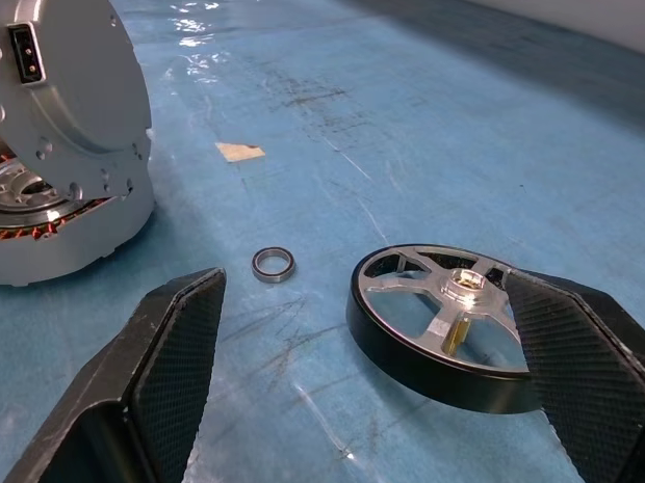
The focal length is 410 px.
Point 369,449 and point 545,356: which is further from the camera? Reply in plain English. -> Point 369,449.
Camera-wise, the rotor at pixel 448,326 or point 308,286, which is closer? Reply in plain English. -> It looks like the rotor at pixel 448,326 is nearer.
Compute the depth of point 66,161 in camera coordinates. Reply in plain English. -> Maybe 15.3cm.
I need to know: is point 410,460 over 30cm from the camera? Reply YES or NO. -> NO.
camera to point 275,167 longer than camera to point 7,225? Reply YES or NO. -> YES.
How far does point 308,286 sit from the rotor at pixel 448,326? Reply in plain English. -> Somewhere around 7.2cm.
